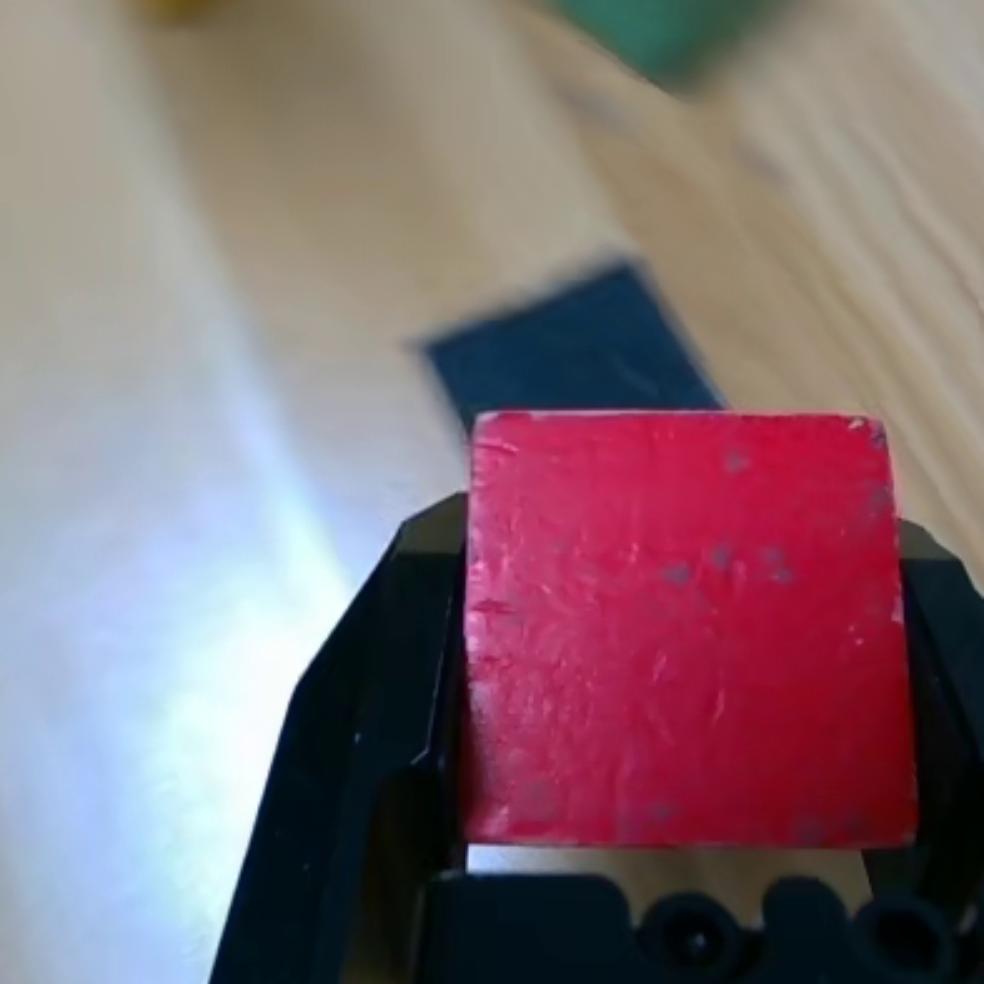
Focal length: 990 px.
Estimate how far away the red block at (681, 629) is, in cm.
9.7
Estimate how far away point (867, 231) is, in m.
0.202
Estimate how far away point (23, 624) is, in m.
0.178
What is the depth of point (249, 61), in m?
0.226
